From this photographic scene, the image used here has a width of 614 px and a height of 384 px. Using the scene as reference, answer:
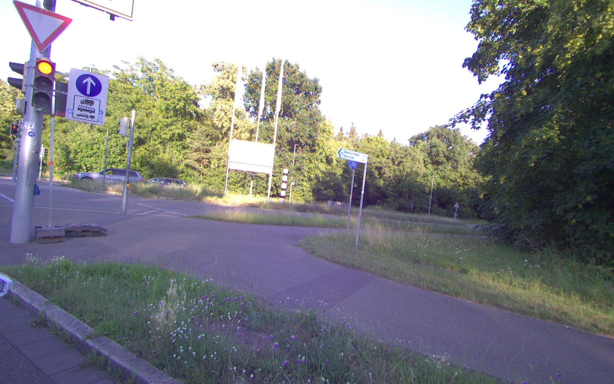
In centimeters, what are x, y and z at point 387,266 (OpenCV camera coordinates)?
(169, 135, 676)

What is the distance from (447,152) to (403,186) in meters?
18.1

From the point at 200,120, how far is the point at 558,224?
52.3 meters

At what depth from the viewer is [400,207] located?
62.5 metres

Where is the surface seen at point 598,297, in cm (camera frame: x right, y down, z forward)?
(514, 164, 559)

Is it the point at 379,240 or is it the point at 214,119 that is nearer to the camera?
the point at 379,240

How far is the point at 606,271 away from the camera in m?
7.29

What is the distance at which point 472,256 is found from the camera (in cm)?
911

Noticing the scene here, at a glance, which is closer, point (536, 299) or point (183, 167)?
point (536, 299)

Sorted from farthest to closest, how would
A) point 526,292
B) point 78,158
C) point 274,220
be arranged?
point 78,158 > point 274,220 > point 526,292

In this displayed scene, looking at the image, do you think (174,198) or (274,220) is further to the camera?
(174,198)

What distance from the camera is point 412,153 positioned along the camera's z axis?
2515 inches

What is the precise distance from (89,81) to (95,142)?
38629 mm

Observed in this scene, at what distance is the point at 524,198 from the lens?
943cm

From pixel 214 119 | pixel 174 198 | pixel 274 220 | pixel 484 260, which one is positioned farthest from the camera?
pixel 214 119

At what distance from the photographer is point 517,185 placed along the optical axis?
9.84 metres

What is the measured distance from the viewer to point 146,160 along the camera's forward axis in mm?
39577

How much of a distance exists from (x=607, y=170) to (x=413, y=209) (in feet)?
215

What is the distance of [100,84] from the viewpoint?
592 centimetres

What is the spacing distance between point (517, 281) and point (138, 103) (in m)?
58.2

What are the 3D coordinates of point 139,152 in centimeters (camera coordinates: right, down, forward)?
(-2166, -594, 4058)

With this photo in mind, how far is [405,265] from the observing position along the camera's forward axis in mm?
7107

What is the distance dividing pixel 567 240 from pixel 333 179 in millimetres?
44838
